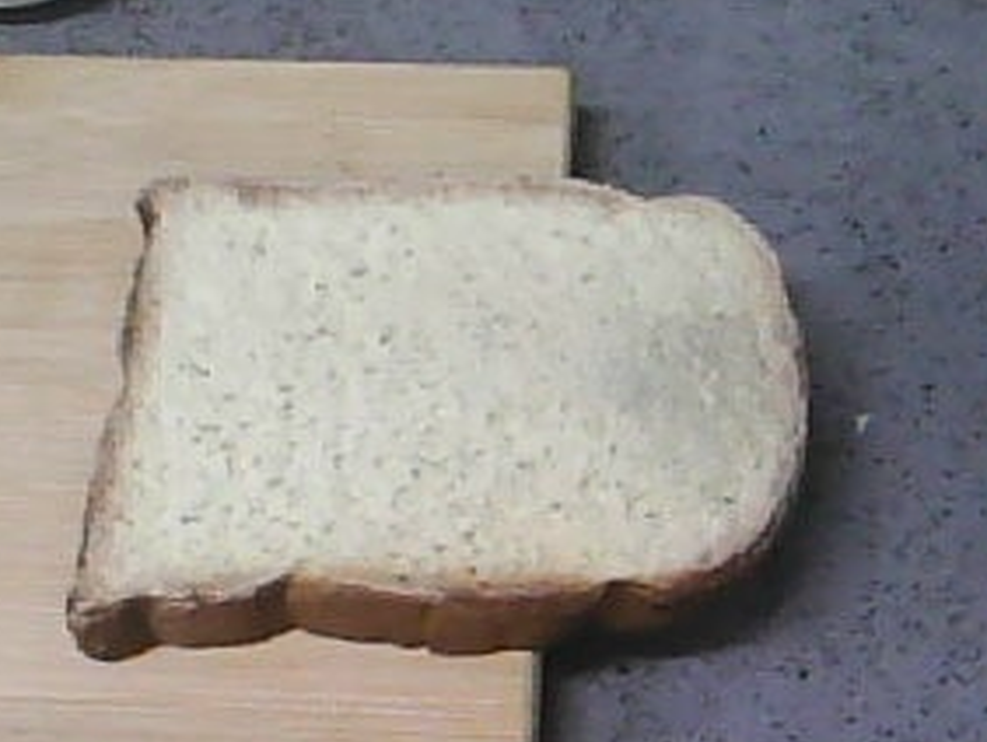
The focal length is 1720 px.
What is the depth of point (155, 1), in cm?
45.4
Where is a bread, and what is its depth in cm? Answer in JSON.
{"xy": [463, 418], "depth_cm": 33.6}
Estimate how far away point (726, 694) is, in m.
0.337
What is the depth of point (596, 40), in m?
0.437
